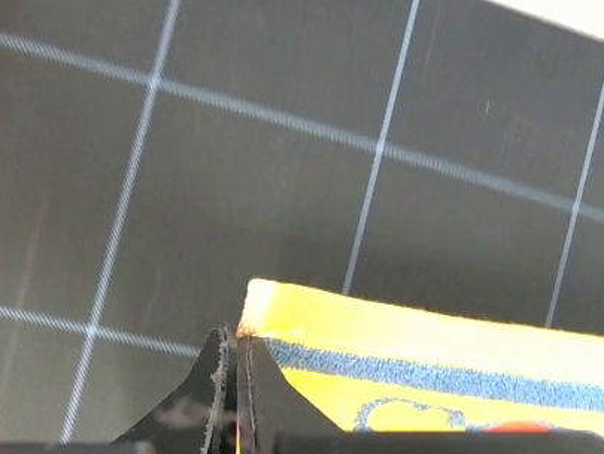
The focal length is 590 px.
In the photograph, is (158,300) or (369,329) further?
(158,300)

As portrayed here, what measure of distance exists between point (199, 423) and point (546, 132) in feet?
0.851

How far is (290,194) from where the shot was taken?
0.262 metres

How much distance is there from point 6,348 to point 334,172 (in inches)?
6.28

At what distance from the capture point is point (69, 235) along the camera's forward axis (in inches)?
9.33

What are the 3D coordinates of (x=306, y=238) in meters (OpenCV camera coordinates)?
(0.002, 0.005, 0.263)

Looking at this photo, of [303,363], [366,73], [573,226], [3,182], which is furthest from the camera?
[573,226]

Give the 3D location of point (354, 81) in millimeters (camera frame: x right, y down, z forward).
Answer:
(23, -65, 272)

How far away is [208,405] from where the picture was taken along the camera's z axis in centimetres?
9.2

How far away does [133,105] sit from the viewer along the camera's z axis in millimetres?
247

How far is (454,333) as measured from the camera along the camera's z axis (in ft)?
0.567

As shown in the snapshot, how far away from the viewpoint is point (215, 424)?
8.4 cm

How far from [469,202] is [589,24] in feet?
0.353

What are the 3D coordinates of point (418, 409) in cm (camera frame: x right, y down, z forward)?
(3.5, 5.5, 17.7)

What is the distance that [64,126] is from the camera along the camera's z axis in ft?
0.786

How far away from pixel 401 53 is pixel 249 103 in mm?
75

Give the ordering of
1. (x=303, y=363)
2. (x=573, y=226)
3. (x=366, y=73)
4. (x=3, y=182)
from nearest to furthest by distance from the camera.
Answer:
(x=303, y=363) → (x=3, y=182) → (x=366, y=73) → (x=573, y=226)

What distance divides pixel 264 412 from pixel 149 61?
198 mm

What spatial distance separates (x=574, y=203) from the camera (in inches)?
11.70

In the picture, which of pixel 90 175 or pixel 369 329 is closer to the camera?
pixel 369 329

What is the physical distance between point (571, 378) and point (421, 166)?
127 millimetres

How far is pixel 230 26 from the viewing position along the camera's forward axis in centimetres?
26.0

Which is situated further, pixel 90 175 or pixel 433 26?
pixel 433 26
